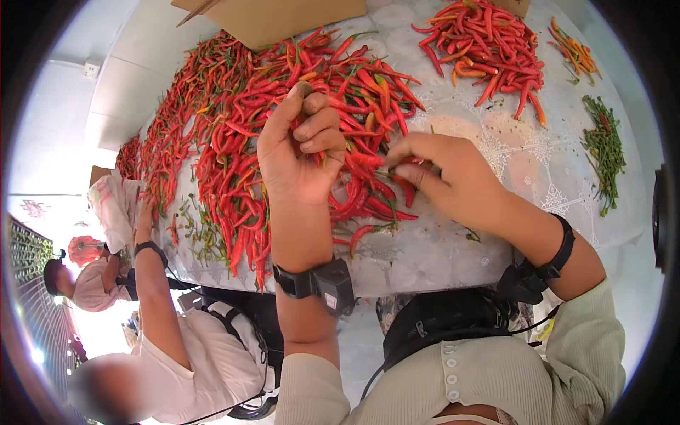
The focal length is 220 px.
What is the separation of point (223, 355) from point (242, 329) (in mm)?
120

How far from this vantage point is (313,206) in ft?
0.663

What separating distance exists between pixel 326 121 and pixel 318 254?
131 mm

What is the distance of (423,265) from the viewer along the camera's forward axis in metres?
0.248

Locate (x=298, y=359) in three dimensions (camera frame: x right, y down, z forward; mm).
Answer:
(-53, 180, 233)

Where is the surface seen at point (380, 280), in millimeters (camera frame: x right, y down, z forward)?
(51, 77, 266)

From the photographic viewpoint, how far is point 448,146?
0.505 feet

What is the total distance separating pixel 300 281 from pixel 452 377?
0.674 ft

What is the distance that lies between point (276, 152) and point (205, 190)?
0.282 m

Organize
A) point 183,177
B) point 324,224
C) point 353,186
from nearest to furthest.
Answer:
1. point 324,224
2. point 353,186
3. point 183,177

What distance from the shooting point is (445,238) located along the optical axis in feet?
0.782

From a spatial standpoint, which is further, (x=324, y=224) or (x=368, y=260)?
(x=368, y=260)

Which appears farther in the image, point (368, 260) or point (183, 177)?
point (183, 177)

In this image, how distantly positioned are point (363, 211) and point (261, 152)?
0.139 m

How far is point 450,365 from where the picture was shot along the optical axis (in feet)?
0.598

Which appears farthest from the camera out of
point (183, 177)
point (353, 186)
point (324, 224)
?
point (183, 177)

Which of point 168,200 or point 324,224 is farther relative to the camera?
point 168,200

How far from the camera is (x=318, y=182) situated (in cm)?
19.6

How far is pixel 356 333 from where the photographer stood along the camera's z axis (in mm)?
1065

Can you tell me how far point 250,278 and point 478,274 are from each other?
0.351 m

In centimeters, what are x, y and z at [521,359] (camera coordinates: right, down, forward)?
(19.7, 15.1, 13.3)

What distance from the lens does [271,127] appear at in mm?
161

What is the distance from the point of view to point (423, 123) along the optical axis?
0.247m
